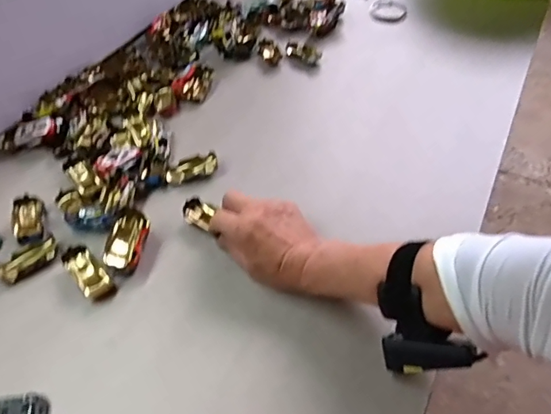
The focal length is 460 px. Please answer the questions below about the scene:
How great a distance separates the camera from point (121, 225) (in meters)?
0.48

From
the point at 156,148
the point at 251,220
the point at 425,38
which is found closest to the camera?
the point at 251,220

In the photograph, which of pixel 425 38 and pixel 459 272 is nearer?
pixel 459 272

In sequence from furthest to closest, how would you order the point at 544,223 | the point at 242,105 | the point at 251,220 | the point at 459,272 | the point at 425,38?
the point at 544,223
the point at 425,38
the point at 242,105
the point at 251,220
the point at 459,272

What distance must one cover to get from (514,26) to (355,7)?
272mm

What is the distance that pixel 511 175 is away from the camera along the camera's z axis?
1514 mm

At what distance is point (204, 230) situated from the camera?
1.622 feet

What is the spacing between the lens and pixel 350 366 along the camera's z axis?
412 mm

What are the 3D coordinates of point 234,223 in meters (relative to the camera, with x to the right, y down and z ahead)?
(-0.039, 0.015, 0.436)

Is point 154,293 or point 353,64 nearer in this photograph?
point 154,293

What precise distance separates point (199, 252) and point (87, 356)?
0.460 ft

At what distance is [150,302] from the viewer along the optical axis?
45.2 centimetres

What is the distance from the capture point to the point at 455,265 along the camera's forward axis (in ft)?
1.04

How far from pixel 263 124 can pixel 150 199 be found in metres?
0.19

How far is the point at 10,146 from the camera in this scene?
0.59 metres

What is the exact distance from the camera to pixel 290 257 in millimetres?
422

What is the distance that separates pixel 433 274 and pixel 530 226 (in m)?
1.23

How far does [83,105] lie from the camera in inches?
24.85

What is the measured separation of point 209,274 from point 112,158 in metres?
0.19

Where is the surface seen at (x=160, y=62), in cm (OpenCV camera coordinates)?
(-17.6, -22.0, 70.1)

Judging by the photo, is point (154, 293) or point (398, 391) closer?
point (398, 391)

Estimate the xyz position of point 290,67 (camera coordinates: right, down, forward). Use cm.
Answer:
(2.2, -21.2, 69.4)

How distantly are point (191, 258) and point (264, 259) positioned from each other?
3.59 inches
